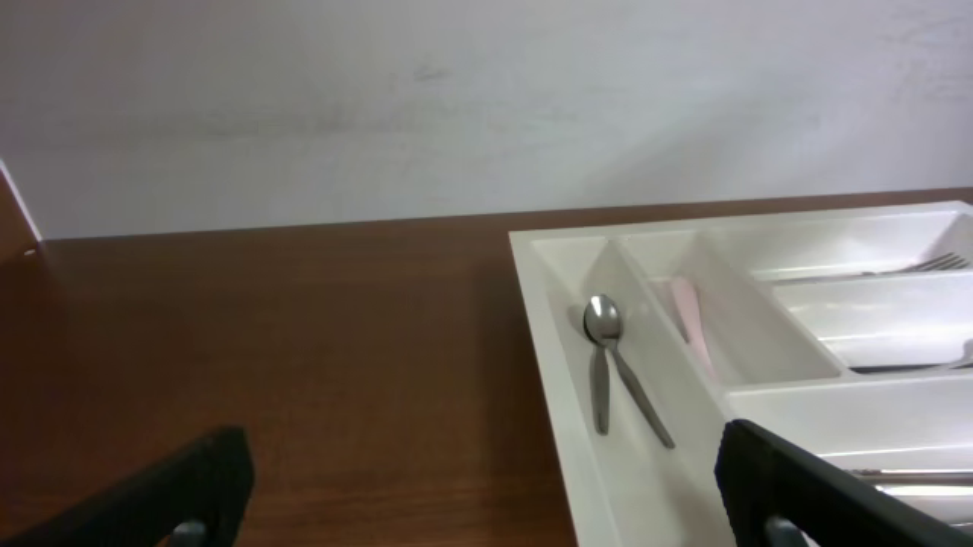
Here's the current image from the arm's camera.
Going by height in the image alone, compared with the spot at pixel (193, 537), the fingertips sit higher.
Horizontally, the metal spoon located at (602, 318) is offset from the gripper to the right.
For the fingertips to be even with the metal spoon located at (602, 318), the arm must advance 263 mm.
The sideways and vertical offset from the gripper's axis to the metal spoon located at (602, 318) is 90 mm right and 130 mm down.
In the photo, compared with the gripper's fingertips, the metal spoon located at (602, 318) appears higher.
